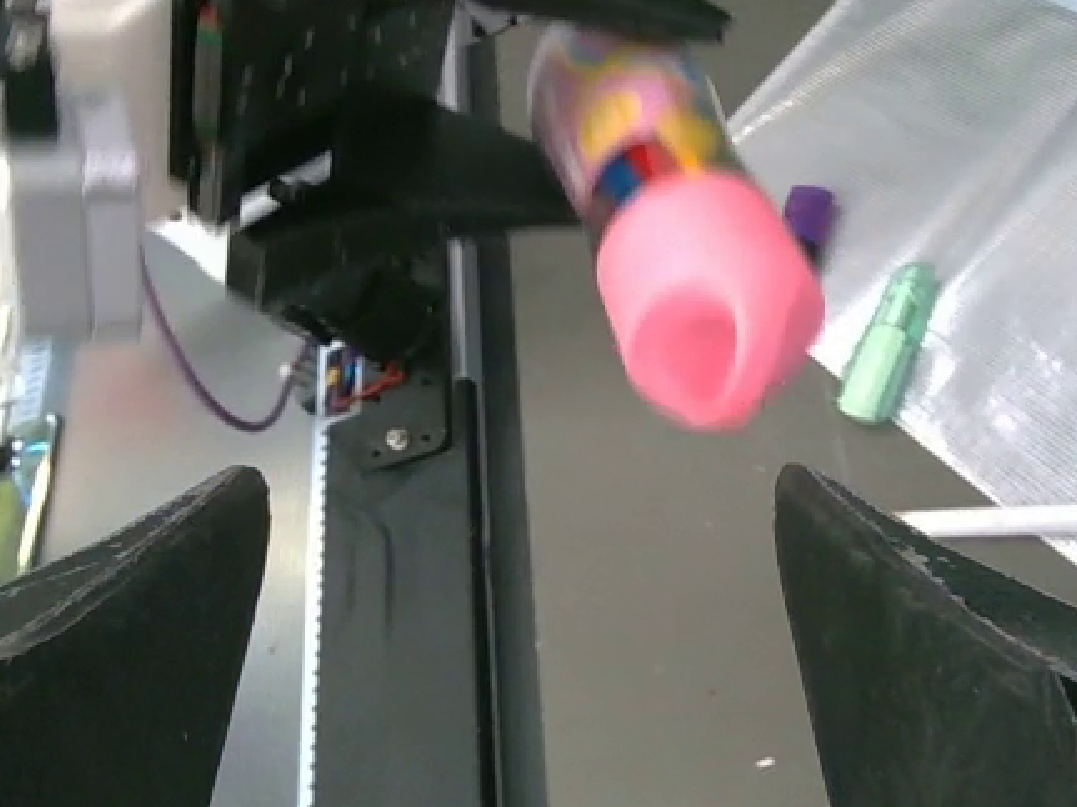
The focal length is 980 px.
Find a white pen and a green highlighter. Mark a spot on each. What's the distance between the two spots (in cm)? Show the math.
White pen: at (1063, 518), depth ~ 42.2 cm
Green highlighter: at (875, 381), depth ~ 48.2 cm
Gap in the image plane ~ 8.5 cm
Depth gap = 48.2 - 42.2 = 6.0 cm
Total distance = sqrt(gap in the image plane**2 + depth gap**2) = sqrt(8.5**2 + 6.0**2) = 10.4 cm
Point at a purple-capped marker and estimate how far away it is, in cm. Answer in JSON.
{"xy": [808, 208], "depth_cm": 53.9}
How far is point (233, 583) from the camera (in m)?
0.131
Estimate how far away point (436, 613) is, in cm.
57.9
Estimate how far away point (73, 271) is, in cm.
17.8
